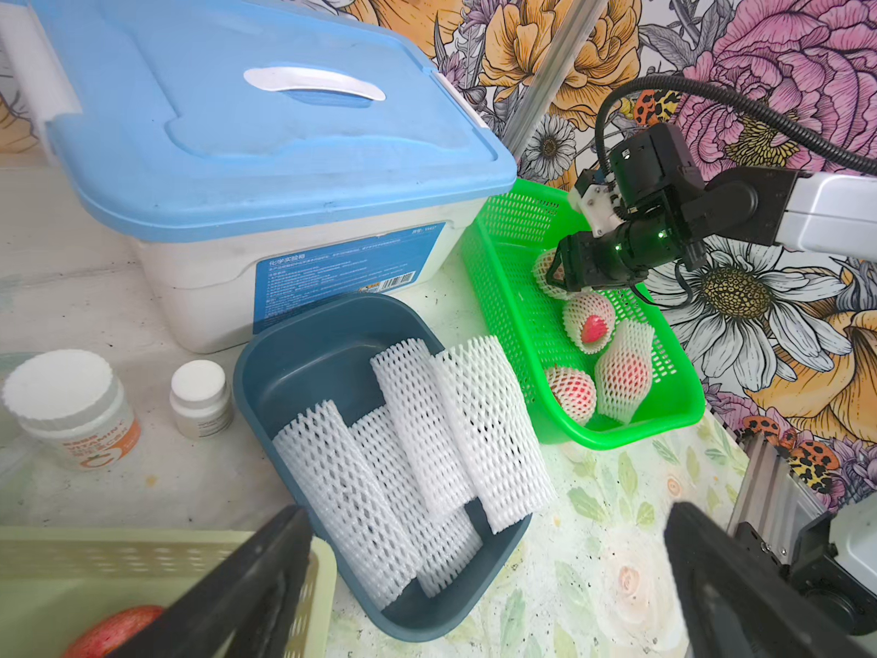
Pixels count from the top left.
The side offset from the fingertips to the red apple at (118,627) works out to 19 centimetres to the left.
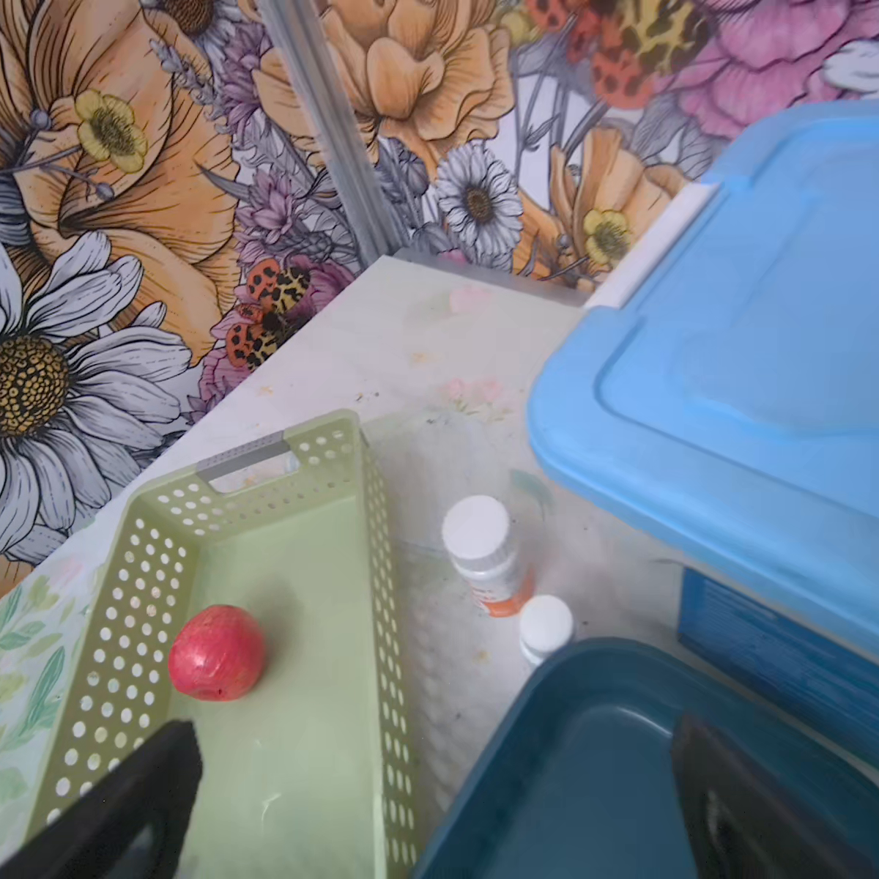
The side offset from the fingertips to the bare red apple at (217,651) works out to 15 centimetres to the left.
